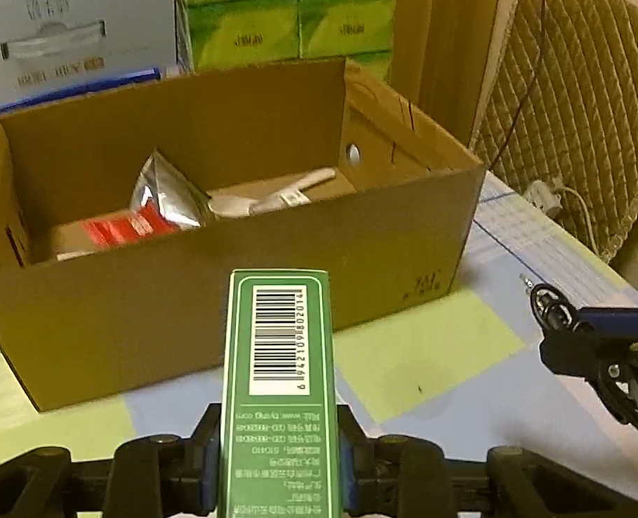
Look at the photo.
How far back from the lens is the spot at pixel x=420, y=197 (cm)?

33.7

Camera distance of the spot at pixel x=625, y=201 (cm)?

81.0

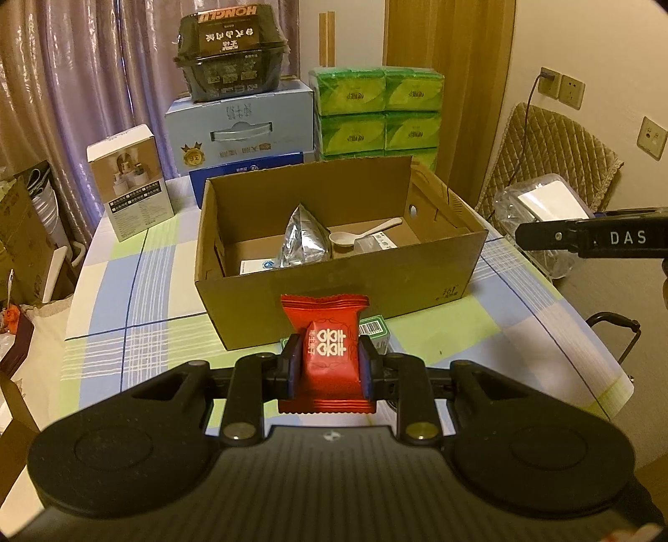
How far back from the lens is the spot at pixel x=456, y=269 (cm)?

37.2

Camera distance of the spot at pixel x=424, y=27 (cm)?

62.9

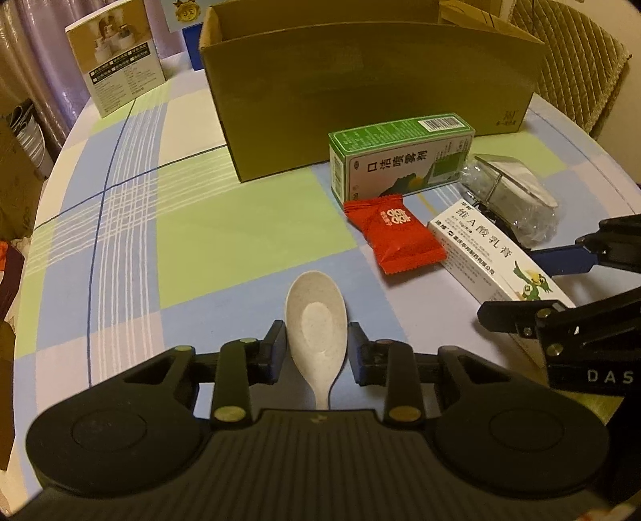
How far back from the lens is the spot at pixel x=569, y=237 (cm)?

20.1

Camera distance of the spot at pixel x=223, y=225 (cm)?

22.7

